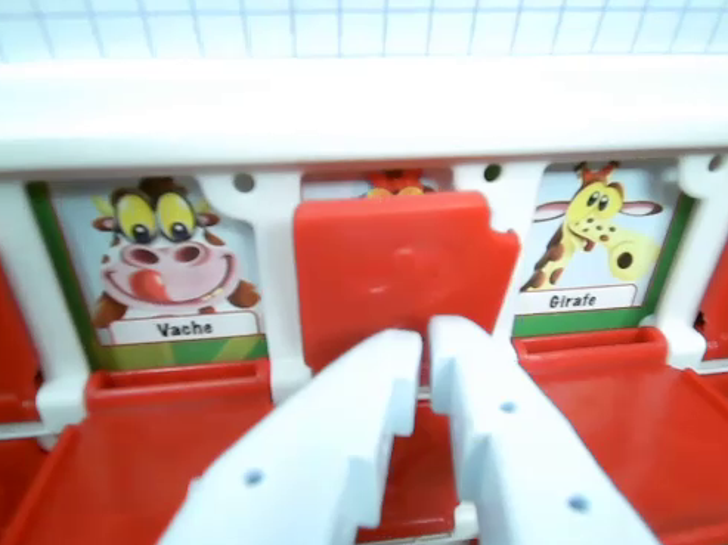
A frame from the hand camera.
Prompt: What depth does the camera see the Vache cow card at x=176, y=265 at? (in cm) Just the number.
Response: 7.3

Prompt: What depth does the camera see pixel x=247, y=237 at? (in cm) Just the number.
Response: 7.2

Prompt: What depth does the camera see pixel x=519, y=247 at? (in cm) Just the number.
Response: 7.0

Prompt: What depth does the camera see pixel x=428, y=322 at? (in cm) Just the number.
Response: 7.3

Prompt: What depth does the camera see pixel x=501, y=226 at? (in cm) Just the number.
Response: 7.1

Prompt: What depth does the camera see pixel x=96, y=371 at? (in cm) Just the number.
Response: 7.5

